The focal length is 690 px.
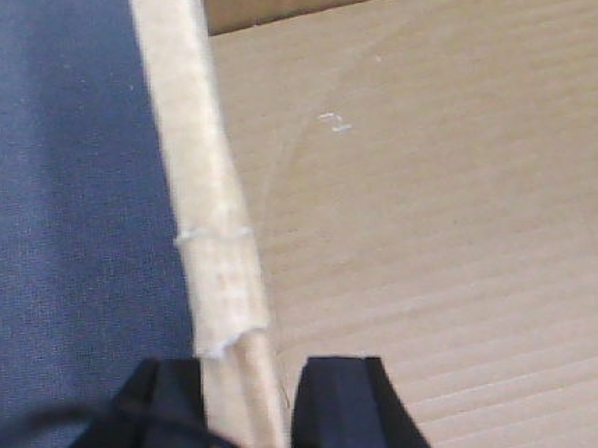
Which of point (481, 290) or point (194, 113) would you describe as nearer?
point (194, 113)

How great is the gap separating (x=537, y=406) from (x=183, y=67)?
0.23m

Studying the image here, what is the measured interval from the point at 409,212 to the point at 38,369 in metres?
0.23

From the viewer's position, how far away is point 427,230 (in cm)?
29.3

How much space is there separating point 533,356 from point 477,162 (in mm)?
85

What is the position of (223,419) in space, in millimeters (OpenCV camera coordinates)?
(-10, 25, 87)

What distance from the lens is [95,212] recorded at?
419 millimetres

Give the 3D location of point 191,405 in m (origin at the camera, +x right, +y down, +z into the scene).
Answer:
(-0.014, 0.024, 0.092)

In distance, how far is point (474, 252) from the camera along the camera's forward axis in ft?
0.95

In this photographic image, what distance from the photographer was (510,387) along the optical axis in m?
0.28

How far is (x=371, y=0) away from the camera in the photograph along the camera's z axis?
32.4 cm

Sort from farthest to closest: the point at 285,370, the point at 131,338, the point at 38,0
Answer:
the point at 38,0 → the point at 131,338 → the point at 285,370

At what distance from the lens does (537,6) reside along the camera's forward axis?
1.098ft

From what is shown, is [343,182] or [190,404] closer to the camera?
[190,404]

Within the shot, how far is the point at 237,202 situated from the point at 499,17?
0.27 metres

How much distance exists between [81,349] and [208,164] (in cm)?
32.6

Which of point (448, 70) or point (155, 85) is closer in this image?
point (155, 85)

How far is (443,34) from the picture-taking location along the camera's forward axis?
1.065 ft

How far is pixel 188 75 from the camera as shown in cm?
9.8

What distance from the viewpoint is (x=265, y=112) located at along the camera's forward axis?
315 mm

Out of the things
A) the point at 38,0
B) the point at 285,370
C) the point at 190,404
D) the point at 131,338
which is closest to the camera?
the point at 190,404

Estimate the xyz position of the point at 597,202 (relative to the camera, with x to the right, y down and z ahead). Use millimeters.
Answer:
(126, -9, 304)

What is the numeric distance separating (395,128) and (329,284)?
0.254 ft
